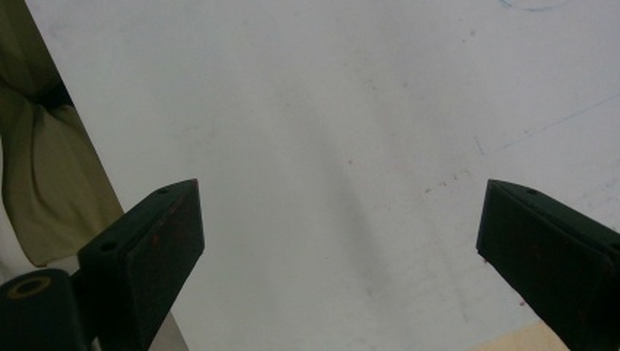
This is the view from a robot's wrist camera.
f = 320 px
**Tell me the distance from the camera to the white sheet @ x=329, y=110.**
219 mm

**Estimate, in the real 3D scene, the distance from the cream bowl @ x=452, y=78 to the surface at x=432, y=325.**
I can't tell, because I don't see any cream bowl.

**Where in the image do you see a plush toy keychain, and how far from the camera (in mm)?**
I don't see the plush toy keychain anywhere in the frame.

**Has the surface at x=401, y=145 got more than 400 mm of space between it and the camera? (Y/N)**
N

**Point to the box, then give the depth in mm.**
I don't see the box anywhere in the frame.

